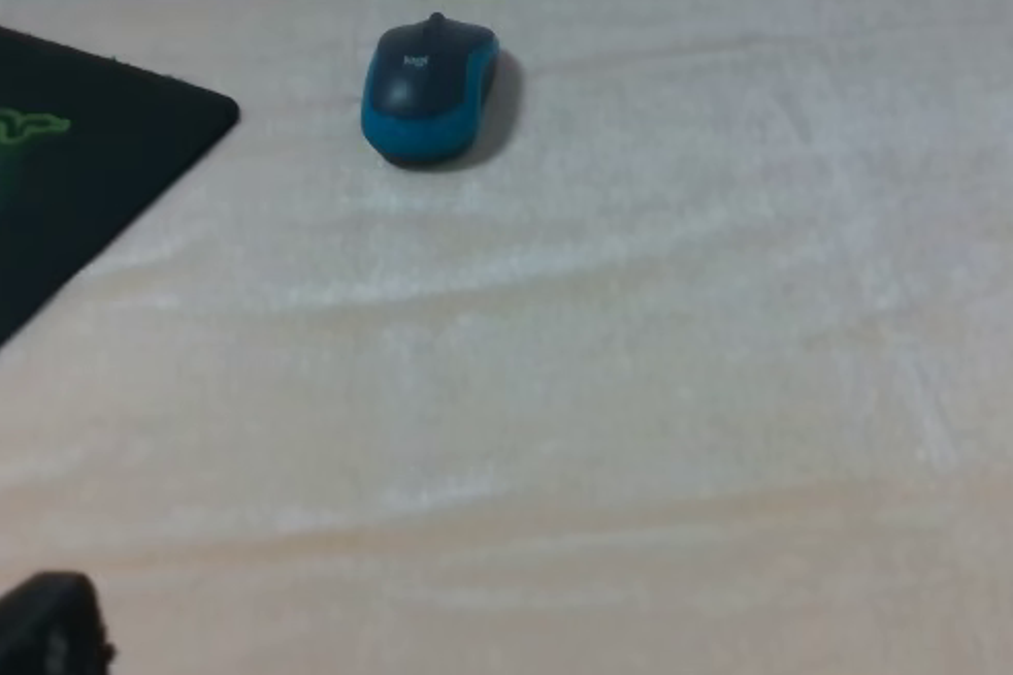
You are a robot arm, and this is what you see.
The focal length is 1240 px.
Is the mouse @ <426, 87> small enough across to fit a 3.2 in opening?
Answer: yes
What depth does the camera see the mouse @ <426, 87> at? In inches, please. Round it.
Answer: 22
